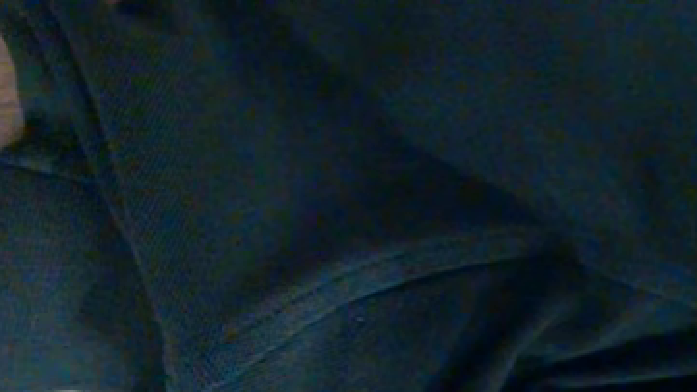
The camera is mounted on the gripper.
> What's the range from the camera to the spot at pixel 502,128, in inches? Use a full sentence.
Looking through the camera, the spot at pixel 502,128 is about 5.6 in away.
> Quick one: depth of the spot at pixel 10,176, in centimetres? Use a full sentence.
From the lens, the spot at pixel 10,176 is about 15.1 cm away.
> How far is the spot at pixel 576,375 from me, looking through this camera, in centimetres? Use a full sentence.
Measured from the camera, the spot at pixel 576,375 is 14.4 cm away.
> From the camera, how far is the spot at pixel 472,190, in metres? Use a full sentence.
The camera sees the spot at pixel 472,190 at a depth of 0.143 m.
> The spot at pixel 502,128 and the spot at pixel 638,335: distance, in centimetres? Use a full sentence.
The distance of the spot at pixel 502,128 from the spot at pixel 638,335 is about 6.0 cm.
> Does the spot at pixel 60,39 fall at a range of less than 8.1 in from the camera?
Yes.
